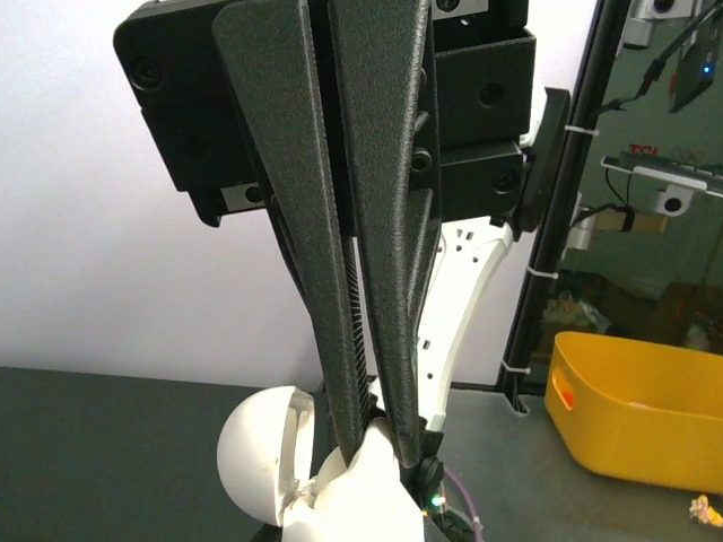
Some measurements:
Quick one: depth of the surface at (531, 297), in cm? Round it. 75 centimetres
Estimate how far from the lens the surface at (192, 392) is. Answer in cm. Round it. 68 centimetres
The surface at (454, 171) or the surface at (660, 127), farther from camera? The surface at (660, 127)
